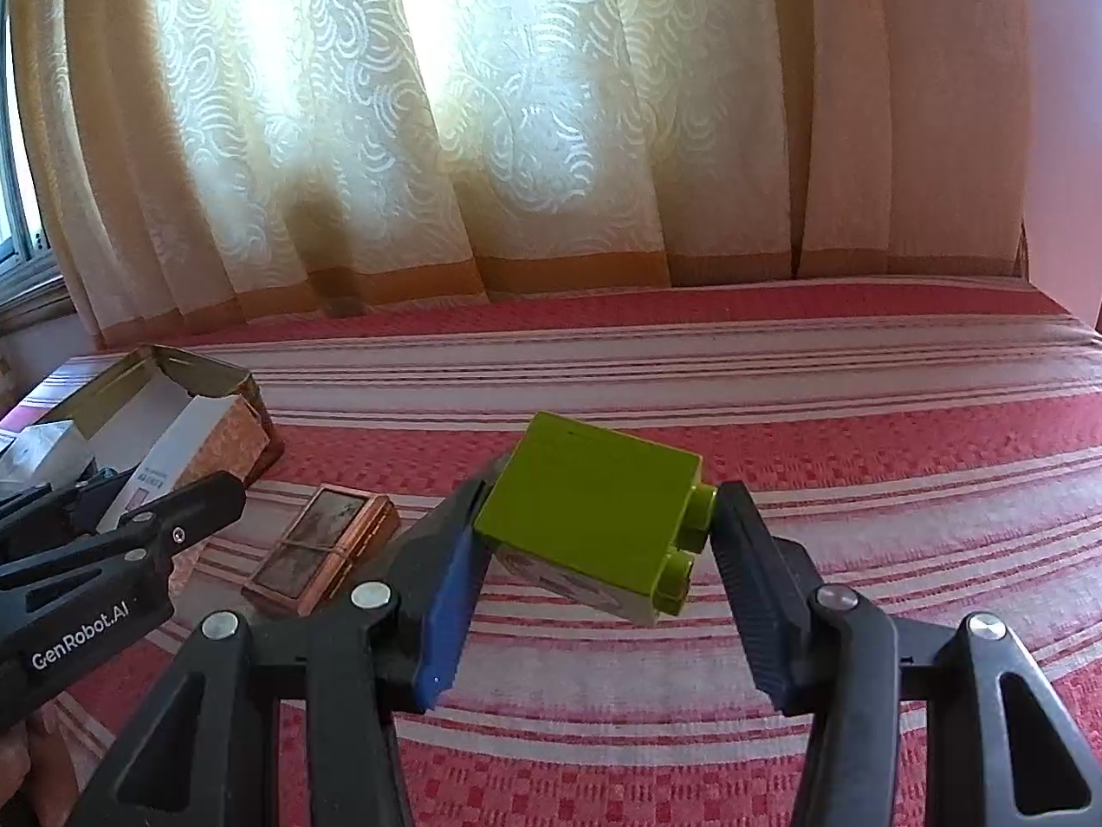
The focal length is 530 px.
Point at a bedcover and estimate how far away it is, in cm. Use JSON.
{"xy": [941, 452], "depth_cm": 22.7}
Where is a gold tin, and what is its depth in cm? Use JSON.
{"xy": [221, 377], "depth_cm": 27.9}
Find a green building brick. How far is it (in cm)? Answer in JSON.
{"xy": [594, 522], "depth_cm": 9.8}
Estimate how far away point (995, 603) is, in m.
0.15
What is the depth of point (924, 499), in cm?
20.3
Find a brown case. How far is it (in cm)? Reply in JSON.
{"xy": [321, 552], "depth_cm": 18.5}
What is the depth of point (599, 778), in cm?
12.1
